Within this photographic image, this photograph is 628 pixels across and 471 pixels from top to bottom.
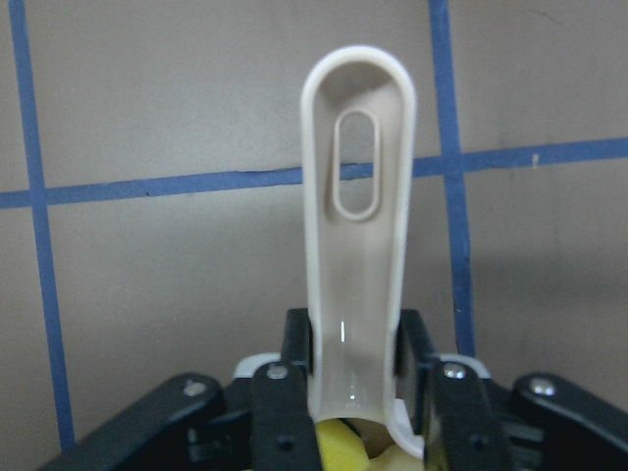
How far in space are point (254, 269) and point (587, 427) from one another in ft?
0.61

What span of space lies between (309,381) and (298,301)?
106 mm

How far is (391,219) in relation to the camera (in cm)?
15.6

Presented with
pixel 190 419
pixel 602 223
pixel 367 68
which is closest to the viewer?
pixel 190 419

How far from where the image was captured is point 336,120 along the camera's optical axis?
0.16m

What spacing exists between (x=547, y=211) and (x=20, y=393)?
319 mm

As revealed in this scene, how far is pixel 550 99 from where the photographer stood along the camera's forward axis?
0.23m

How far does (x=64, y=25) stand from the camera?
0.27 m

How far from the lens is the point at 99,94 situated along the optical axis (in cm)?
26.4

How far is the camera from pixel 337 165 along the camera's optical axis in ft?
0.52

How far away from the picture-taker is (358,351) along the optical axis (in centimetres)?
16.5

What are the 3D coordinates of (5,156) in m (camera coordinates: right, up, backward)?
(-0.187, 0.047, -0.270)

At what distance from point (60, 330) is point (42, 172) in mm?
94

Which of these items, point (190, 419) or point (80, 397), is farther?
point (80, 397)

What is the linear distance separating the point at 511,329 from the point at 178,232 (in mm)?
189

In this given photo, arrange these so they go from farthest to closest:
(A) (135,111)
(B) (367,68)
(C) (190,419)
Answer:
1. (A) (135,111)
2. (B) (367,68)
3. (C) (190,419)

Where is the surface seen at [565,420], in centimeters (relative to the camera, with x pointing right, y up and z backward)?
(5.1, -3.9, -9.4)

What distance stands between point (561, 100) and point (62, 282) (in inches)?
11.56

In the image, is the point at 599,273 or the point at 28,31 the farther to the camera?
the point at 28,31

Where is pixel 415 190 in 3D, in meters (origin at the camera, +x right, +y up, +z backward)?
(0.052, 0.023, -0.241)

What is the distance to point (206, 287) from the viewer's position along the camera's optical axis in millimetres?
257

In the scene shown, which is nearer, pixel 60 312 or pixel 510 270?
pixel 510 270

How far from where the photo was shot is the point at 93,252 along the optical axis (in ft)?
0.87
